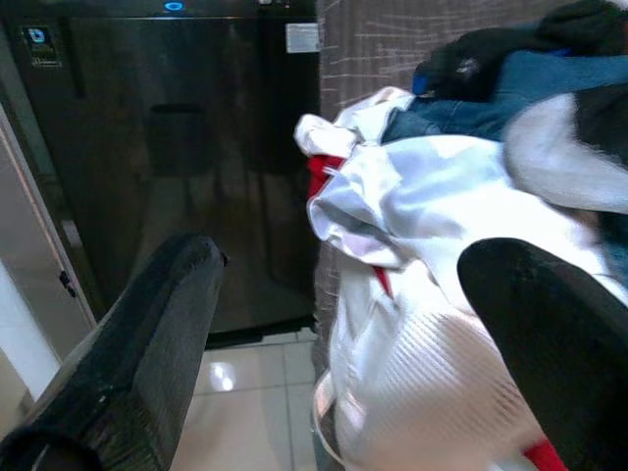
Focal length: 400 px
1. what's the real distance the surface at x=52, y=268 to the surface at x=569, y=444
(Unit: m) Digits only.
0.858
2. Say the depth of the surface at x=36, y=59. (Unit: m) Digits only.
0.588
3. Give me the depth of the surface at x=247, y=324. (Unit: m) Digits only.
0.953
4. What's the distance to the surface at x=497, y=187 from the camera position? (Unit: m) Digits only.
0.169
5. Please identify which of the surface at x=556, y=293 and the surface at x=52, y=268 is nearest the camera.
surface at x=556, y=293
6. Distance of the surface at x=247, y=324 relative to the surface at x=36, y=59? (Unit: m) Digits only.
0.651
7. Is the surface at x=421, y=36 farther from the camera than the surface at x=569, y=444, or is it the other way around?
surface at x=421, y=36
